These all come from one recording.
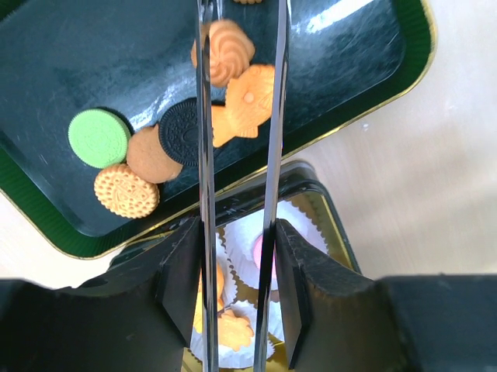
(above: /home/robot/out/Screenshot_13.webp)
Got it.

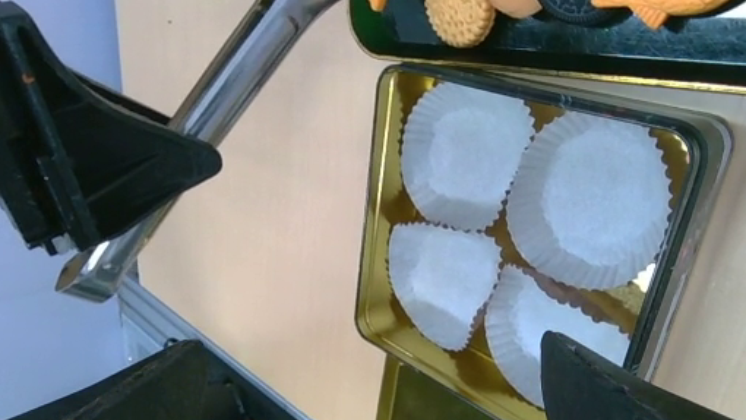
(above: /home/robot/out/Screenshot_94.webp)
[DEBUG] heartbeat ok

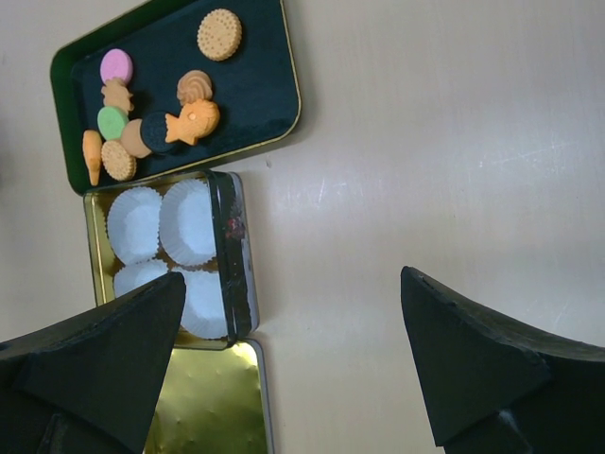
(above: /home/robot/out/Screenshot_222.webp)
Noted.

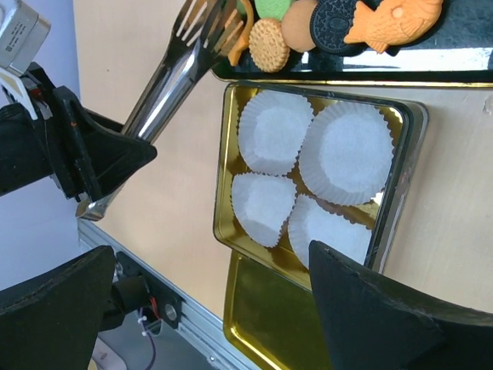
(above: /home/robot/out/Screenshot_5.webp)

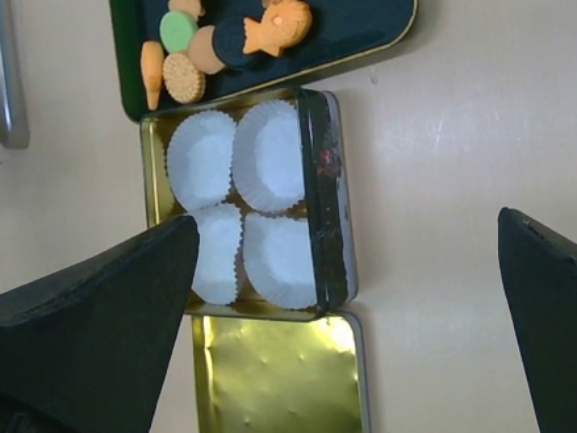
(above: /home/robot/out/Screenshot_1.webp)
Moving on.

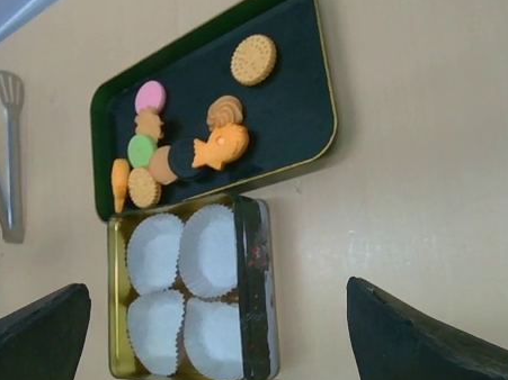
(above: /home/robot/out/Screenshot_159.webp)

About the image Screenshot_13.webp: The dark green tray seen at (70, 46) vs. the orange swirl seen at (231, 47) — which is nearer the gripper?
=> the orange swirl
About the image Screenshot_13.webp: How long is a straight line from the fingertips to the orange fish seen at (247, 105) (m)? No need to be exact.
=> about 0.09 meters
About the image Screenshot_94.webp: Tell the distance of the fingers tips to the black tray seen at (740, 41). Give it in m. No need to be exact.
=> about 0.21 meters
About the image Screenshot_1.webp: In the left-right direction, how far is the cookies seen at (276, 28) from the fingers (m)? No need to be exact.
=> left by 0.06 meters
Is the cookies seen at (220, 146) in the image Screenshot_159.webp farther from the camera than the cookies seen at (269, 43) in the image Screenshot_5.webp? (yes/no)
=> yes
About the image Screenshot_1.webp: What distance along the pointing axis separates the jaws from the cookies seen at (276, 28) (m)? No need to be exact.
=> about 0.26 meters
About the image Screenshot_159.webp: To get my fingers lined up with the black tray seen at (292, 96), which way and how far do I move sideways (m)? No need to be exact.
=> right by 0.06 meters
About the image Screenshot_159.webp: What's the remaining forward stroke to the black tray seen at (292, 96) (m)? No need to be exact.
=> about 0.28 meters
